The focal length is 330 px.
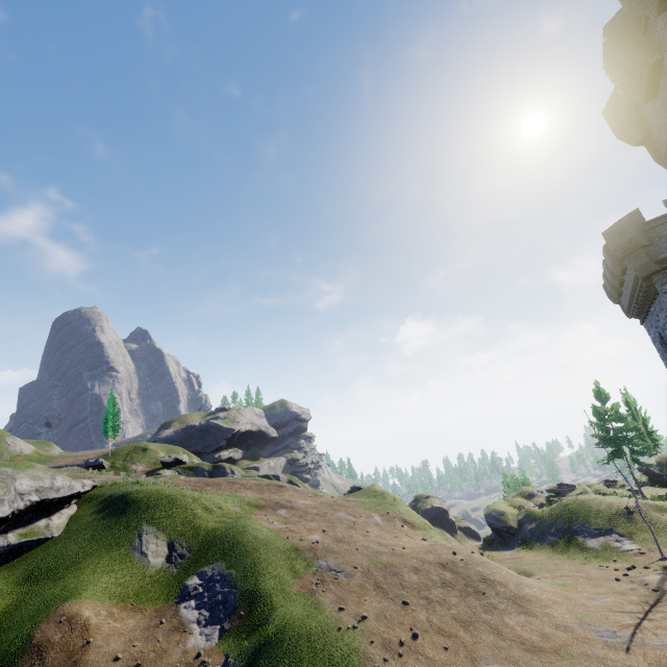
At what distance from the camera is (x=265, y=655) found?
13.9m

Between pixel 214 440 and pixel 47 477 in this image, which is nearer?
pixel 47 477

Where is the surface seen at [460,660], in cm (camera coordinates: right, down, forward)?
(481, 1241, 1266)

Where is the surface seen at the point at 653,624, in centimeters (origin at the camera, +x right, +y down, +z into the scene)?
(1288, 1171, 1341)

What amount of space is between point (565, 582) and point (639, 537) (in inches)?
282

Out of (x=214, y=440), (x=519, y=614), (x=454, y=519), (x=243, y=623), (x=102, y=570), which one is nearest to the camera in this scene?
(x=519, y=614)

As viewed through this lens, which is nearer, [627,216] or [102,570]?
[627,216]

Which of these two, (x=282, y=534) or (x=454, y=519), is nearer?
(x=282, y=534)

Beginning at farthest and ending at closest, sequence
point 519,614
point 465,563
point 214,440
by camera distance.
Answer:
point 214,440 → point 465,563 → point 519,614

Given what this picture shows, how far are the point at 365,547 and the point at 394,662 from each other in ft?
28.5

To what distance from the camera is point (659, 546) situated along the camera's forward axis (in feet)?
63.2

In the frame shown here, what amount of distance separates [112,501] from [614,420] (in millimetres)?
50348

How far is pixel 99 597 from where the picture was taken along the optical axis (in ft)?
60.9

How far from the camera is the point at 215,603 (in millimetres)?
17969

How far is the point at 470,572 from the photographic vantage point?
17453 millimetres

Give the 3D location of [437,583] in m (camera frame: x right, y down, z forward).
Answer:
(5.30, 12.75, 17.03)

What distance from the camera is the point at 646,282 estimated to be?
17.7 metres

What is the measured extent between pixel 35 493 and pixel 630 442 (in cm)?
5477

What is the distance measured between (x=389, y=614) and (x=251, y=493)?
2195cm

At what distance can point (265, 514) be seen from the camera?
93.5ft

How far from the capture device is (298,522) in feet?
85.7

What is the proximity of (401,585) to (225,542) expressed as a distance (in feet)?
40.5

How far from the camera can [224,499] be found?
95.2 ft
